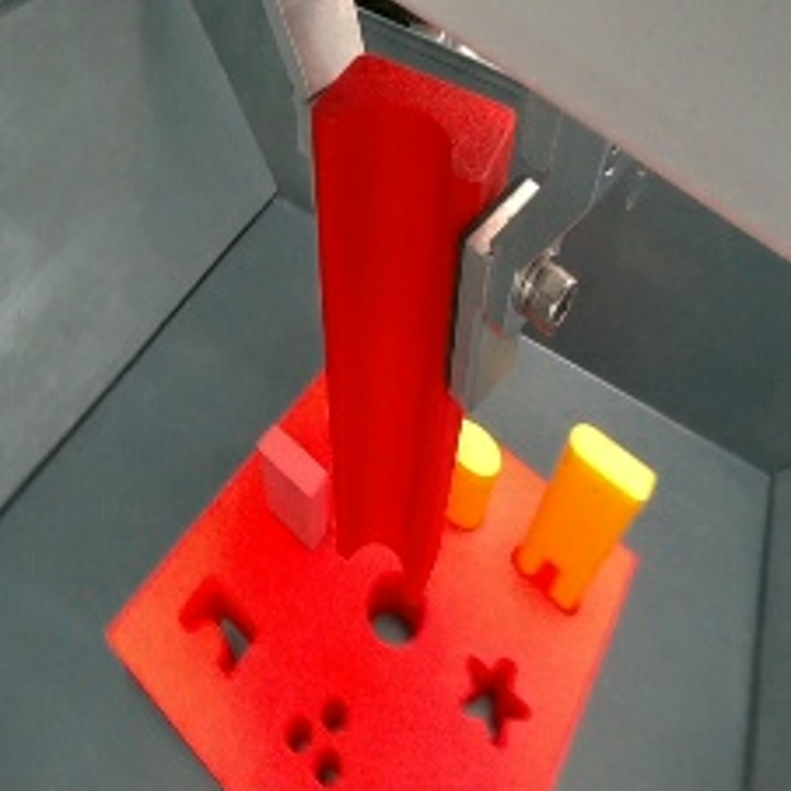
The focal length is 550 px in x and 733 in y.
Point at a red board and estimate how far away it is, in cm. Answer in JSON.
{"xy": [327, 733], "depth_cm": 28.9}
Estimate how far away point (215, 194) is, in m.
0.51
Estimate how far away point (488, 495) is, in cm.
33.0
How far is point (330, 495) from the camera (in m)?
0.34
